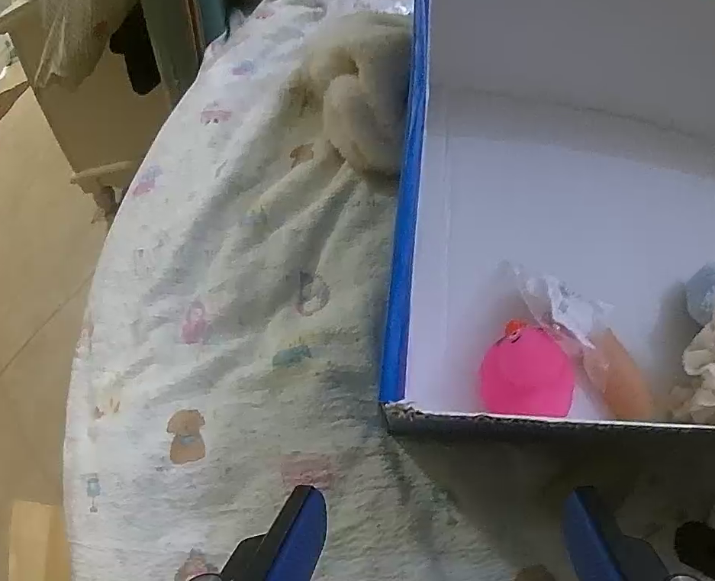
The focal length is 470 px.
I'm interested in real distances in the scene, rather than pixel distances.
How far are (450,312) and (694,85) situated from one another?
0.22 metres

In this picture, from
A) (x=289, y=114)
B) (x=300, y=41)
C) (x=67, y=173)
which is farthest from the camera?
(x=67, y=173)

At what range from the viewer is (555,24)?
8.66 inches

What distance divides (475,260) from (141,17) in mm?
633

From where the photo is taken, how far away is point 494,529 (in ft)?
0.58

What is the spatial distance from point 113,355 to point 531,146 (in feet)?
0.90

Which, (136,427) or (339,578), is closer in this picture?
(339,578)

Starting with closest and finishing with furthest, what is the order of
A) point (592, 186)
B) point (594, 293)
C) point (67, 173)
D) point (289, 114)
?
point (594, 293) → point (592, 186) → point (289, 114) → point (67, 173)

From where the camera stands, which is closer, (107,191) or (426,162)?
(426,162)

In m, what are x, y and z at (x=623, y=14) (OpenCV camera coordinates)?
(0.134, -0.162, 0.199)

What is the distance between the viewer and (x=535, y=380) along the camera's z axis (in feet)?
0.61

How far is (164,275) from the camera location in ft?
0.86

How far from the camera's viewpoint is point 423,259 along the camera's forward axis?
0.25 meters

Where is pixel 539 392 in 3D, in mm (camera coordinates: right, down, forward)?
(79, 44, 191)

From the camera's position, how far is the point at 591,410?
0.673 ft

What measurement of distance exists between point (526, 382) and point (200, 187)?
229 millimetres

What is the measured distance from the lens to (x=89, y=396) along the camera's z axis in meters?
0.23

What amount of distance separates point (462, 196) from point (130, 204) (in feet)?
0.73

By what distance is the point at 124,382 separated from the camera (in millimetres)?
231

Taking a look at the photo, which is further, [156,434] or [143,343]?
[143,343]

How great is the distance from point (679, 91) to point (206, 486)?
0.35 m

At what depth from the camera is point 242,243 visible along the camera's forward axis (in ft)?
0.90

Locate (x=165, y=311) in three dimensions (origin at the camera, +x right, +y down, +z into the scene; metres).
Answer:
(-0.110, 0.008, 0.252)
